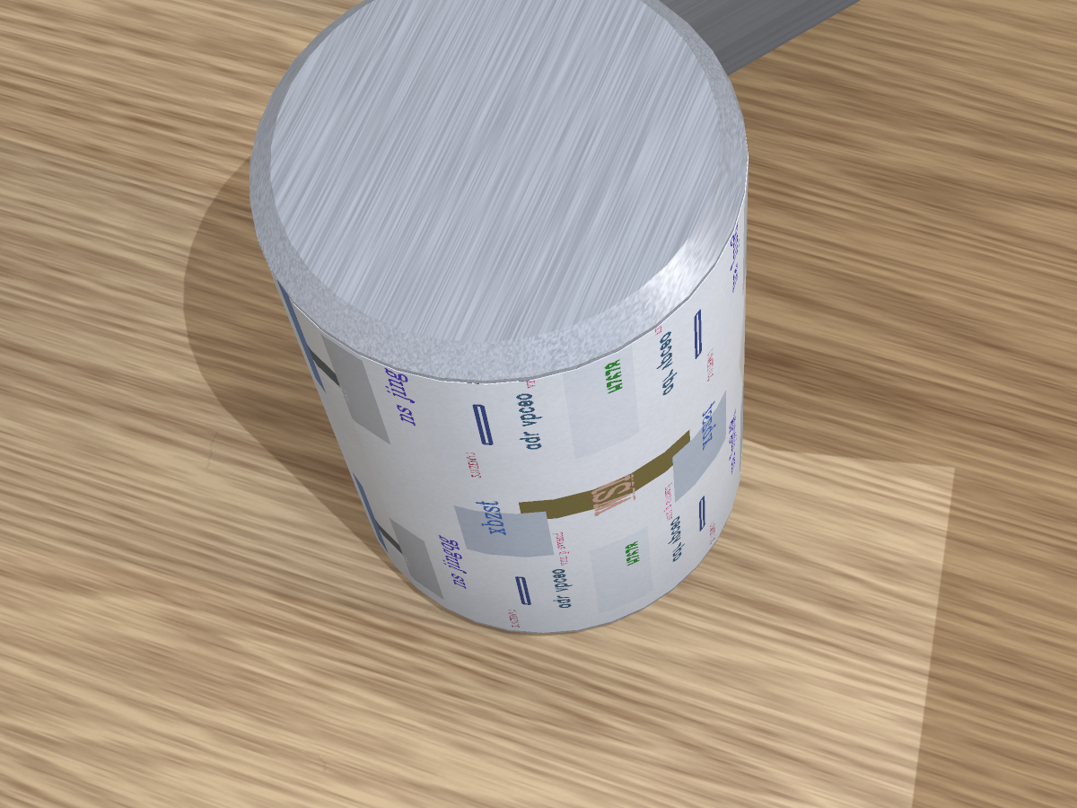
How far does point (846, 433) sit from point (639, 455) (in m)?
0.086

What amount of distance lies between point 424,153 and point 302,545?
0.385ft

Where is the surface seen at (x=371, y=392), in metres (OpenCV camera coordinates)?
(-0.025, -0.002, 0.294)

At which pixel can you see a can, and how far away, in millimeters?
(519,292), 280 millimeters

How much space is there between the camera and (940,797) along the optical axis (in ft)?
1.162

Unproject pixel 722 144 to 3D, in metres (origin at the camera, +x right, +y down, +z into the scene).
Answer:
(0.027, -0.037, 0.289)

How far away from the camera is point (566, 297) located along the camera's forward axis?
0.279 meters

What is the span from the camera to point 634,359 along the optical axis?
285 millimetres

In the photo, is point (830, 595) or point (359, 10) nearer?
point (359, 10)

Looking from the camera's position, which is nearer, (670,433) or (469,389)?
(469,389)

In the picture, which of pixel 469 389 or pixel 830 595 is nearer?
pixel 469 389

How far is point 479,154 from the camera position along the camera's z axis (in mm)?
291

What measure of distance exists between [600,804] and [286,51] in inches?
7.19

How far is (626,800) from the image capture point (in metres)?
0.358

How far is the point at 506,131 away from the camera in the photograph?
0.960 feet

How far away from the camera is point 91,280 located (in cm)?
41.7

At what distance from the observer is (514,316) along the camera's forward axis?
0.914ft

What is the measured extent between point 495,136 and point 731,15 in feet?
0.430
